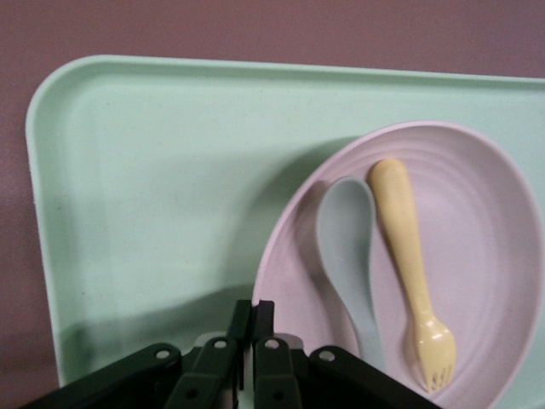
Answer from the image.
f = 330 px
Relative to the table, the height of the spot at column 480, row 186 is 2.3 cm.
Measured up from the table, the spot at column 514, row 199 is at 3.1 cm.
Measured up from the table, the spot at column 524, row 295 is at 3.0 cm.
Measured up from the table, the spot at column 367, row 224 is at 1.9 cm.
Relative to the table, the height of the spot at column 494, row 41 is 0.0 cm.
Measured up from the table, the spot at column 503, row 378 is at 3.1 cm.
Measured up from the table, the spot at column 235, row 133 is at 0.0 cm.
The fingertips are 1.8 cm off the table.
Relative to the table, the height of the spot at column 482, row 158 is 3.1 cm.
